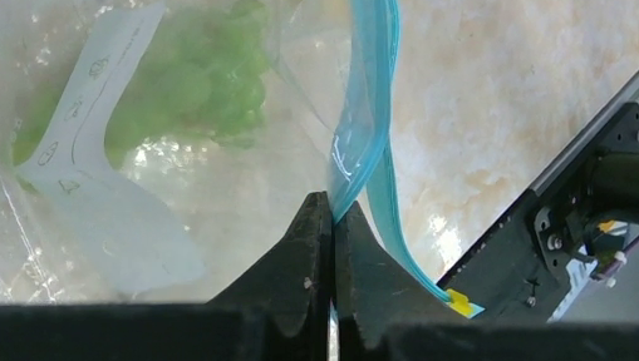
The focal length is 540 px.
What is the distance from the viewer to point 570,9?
45.4 cm

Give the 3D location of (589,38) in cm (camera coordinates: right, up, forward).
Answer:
(24.5, 12.9, 47.6)

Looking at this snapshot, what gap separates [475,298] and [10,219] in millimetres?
319

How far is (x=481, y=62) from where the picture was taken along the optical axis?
0.393 m

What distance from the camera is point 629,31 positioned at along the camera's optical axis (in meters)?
0.517

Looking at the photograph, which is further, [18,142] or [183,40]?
[183,40]

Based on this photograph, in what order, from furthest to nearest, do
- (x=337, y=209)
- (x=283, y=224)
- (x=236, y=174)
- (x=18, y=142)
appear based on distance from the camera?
1. (x=283, y=224)
2. (x=236, y=174)
3. (x=18, y=142)
4. (x=337, y=209)

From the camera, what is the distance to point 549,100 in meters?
0.450

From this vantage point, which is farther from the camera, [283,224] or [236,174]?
[283,224]

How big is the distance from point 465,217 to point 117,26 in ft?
0.906

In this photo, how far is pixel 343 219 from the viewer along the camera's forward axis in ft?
0.418

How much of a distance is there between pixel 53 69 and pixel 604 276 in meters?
0.508

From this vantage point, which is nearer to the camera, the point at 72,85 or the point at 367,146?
the point at 367,146

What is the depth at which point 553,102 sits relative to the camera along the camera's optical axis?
1.489 ft

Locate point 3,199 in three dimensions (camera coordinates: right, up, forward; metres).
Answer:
(-0.132, -0.008, 0.230)

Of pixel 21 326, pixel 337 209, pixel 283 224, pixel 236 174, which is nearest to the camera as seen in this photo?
pixel 21 326

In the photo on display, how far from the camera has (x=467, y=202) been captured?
0.404 metres

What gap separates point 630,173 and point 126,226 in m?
0.399

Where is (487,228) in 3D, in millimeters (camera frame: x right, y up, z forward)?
(133, -38, 430)

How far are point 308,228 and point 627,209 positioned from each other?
42.2cm

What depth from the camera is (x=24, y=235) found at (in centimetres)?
23.6

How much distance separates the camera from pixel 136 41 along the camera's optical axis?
23.3 centimetres

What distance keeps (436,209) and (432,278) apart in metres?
0.050
